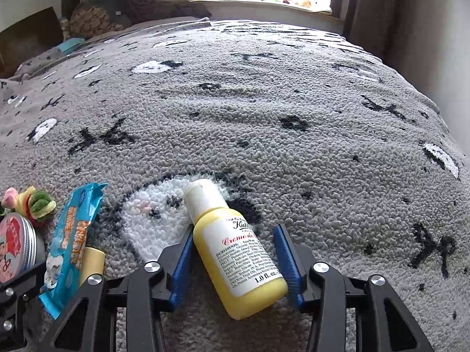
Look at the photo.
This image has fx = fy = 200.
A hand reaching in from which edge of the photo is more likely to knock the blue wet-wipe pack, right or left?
left
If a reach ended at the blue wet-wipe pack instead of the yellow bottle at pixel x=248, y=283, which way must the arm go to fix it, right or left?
right
